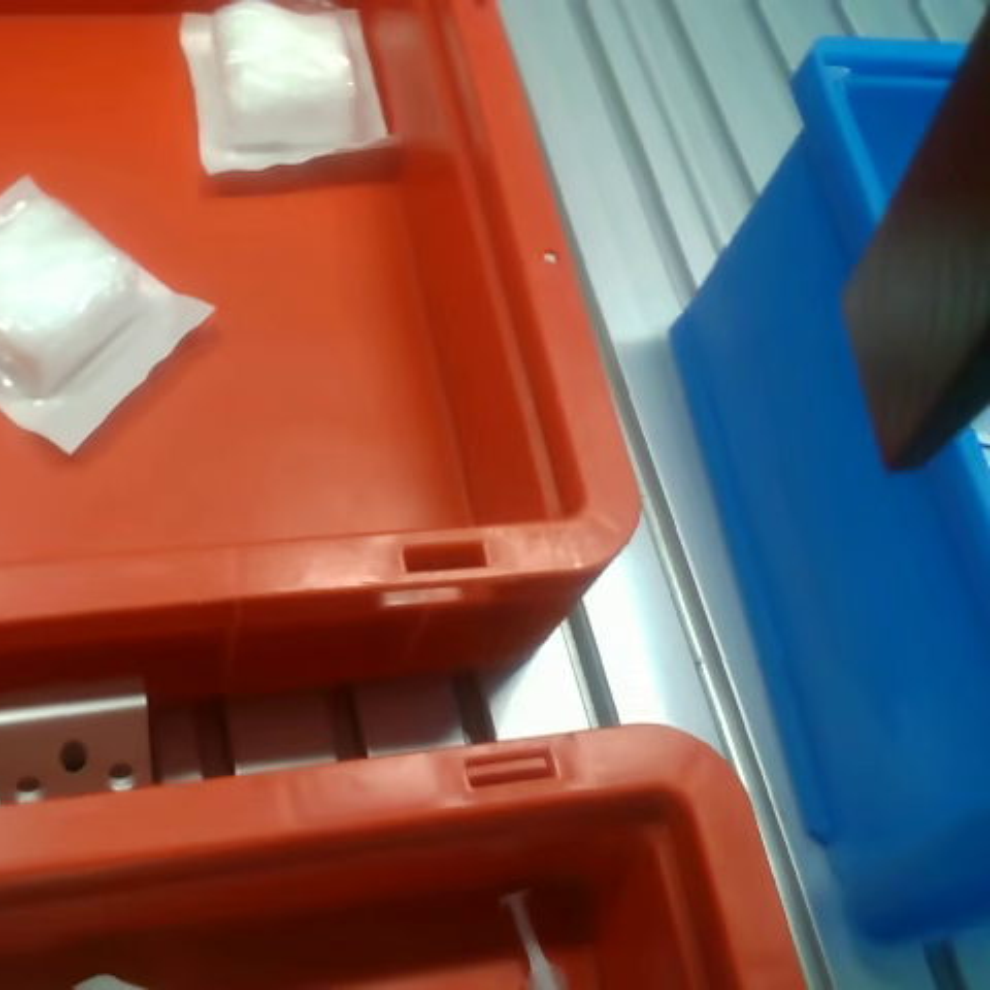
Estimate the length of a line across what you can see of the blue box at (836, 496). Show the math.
Real size ≈ 25.1 cm
Opposite edges: (808, 53), (864, 930)
Size in pixels = √((864 − 808)² + (930 − 53)²) = 879 px
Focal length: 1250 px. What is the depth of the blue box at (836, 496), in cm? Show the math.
Distance from the camera = focal length × real size / size in pixels = 1250 × 25.1 / 879 = 35.7 cm
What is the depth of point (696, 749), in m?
0.30
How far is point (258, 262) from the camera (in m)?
0.45
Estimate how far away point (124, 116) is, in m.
0.47
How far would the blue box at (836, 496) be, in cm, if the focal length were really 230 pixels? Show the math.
Distance from the camera = focal length × real size / size in pixels = 230 × 25.1 / 879 = 6.6 cm
